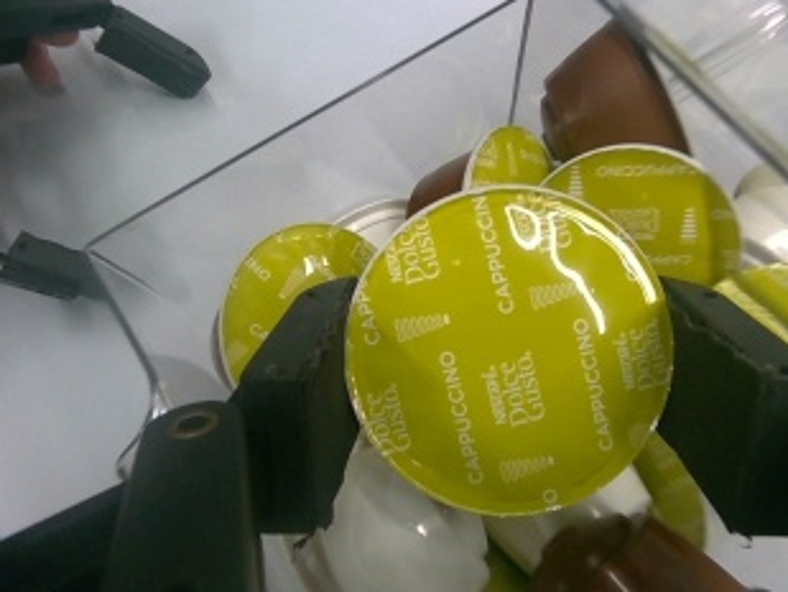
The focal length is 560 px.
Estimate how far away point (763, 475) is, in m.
0.071
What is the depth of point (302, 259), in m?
0.129
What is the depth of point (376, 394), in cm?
8.8
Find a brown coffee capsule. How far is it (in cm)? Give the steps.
Pixel: (605, 108)
Endpoints: (547, 93), (662, 85)
Apparent size = √((662 - 547)² + (93 - 85)²) = 115 px
Actual size ≈ 3.2 cm
Depth = focal length · actual size / apparent size = 560 · 3.2 / 115 = 15.6 cm
